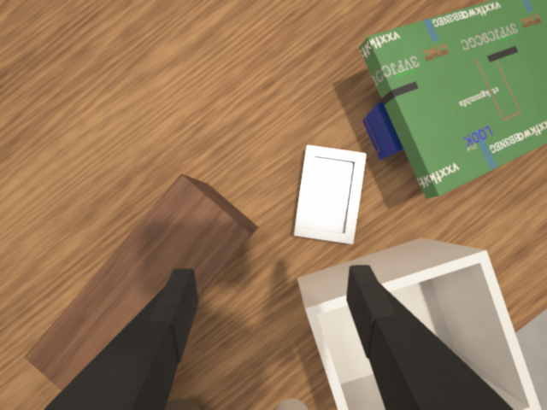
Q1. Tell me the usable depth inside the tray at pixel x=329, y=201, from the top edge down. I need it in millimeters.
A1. 8

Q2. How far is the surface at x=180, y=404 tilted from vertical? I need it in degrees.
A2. 0

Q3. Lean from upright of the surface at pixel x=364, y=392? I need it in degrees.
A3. 0

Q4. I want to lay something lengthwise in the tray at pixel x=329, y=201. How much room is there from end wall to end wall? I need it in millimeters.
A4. 63

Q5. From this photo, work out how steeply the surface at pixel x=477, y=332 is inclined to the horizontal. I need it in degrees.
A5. 90

